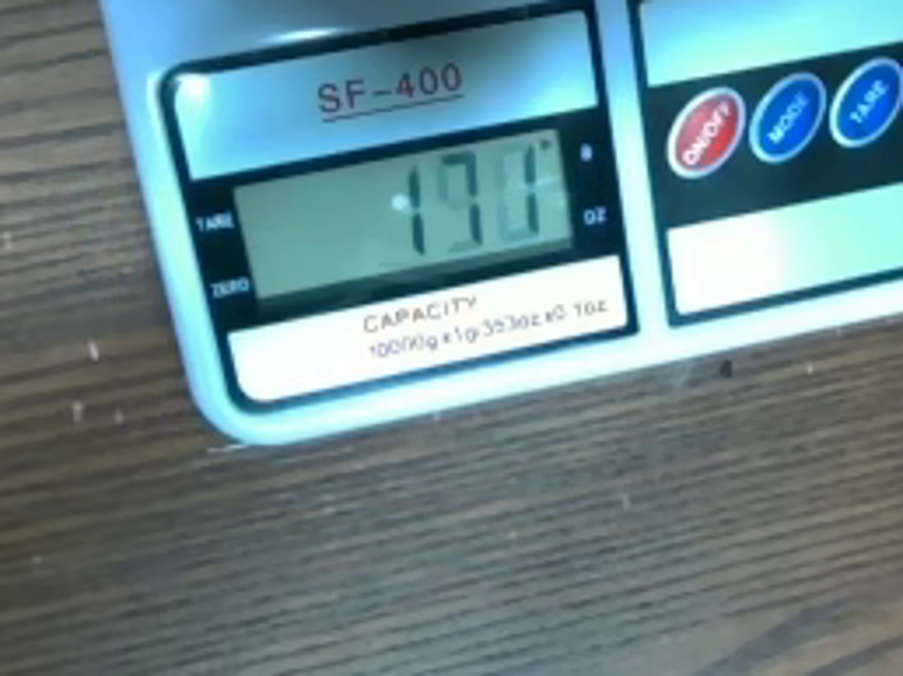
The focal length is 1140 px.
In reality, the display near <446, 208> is 0.7 inches wide.
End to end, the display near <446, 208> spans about 2.0 inches.
